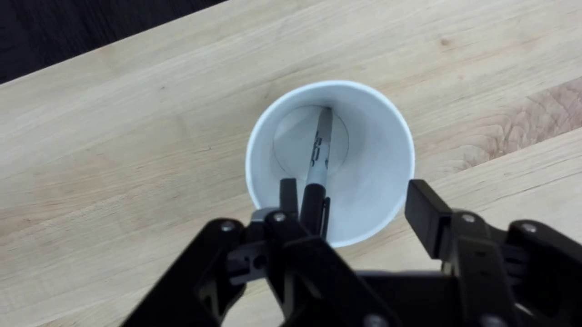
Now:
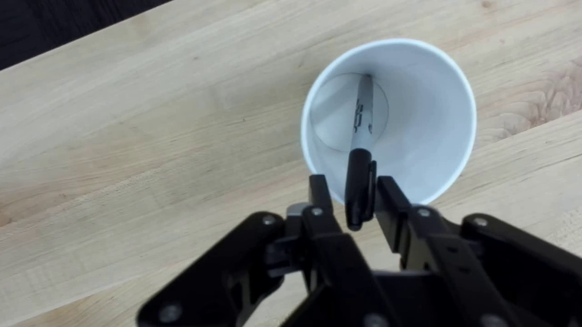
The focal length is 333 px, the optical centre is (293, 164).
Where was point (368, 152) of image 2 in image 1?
[322, 187]
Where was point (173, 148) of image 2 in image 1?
[139, 175]
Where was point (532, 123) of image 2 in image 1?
[490, 155]
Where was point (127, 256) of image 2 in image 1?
[92, 282]
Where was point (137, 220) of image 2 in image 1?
[102, 245]
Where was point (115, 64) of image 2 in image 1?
[83, 92]
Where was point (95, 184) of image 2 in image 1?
[60, 209]
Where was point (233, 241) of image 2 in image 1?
on the gripper
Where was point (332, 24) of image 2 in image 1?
[296, 58]
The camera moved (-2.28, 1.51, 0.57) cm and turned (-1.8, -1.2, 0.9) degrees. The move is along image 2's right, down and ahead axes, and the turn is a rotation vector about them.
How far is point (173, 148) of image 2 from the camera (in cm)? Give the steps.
Same point in image 1: (139, 175)
Lens distortion: small
With the camera's turn undone = (139, 175) rotated by (1.8, 1.2, -0.9) degrees = (148, 167)
Disparity in x = 148 - 173 = -25 px
Pixels from centre = 148 - 293 = -145 px
Depth = (focal length · move right - pixels from centre · move ahead) / disparity = (333 · (-2.28) - (-145) · 0.57) / (-25) = (-759.24 - (-82.65)) / (-25) = -676.59 / (-25) = 27.1 cm
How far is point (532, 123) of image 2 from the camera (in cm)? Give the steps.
Same point in image 1: (490, 155)
Lens distortion: small
With the camera's turn undone = (490, 155) rotated by (1.8, 1.2, -0.9) degrees = (500, 141)
Disparity in x = 500 - 532 = -32 px
Pixels from centre = 500 - 293 = 207 px
Depth = (focal length · move right - pixels from centre · move ahead) / disparity = (333 · (-2.28) - 207 · 0.57) / (-32) = (-759.24 - 117.99) / (-32) = -877.23 / (-32) = 27.4 cm
